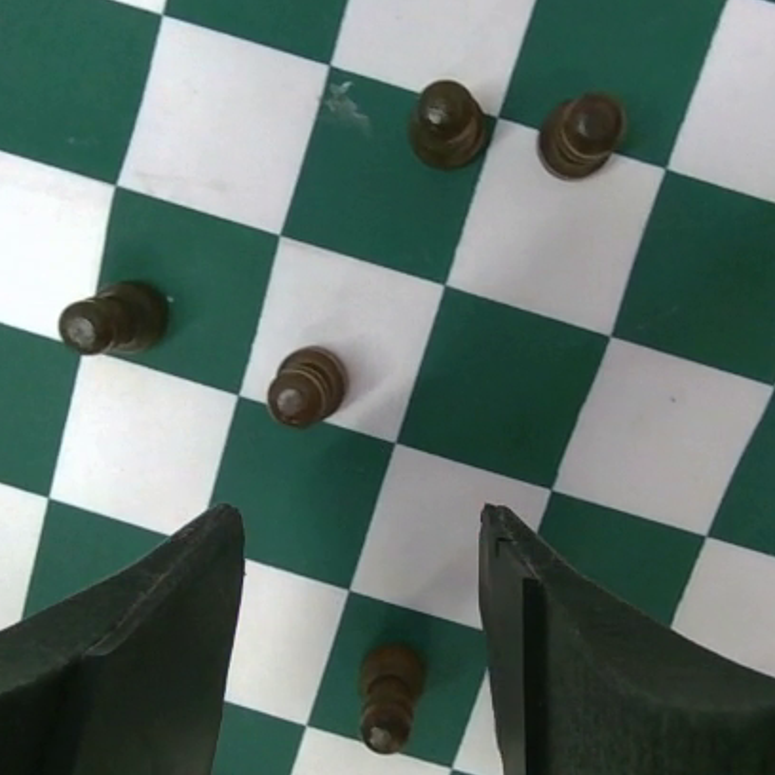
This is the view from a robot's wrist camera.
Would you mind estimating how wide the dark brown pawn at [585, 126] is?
Roughly 1.4 cm.

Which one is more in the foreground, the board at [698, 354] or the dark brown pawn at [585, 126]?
The dark brown pawn.

